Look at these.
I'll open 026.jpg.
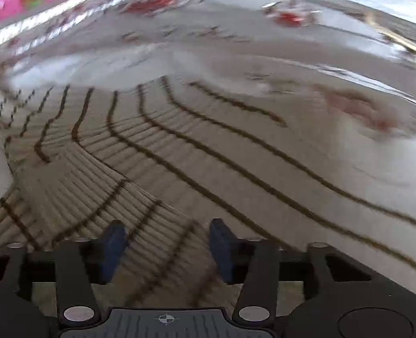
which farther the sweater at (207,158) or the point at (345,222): The sweater at (207,158).
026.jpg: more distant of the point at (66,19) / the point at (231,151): The point at (66,19).
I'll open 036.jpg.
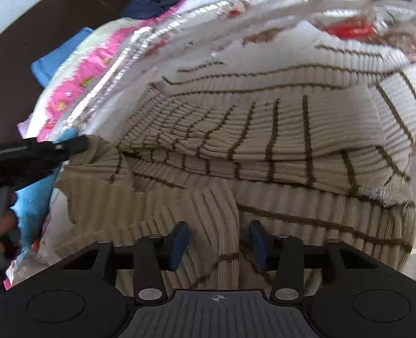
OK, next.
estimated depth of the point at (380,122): 14 cm.
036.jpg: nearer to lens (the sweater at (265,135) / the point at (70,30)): The sweater at (265,135).
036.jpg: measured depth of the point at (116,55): 79 cm.
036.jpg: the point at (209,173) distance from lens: 21 cm.
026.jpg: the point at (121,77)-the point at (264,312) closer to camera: The point at (264,312).
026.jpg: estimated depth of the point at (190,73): 29 cm.
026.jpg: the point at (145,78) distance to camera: 30 cm.
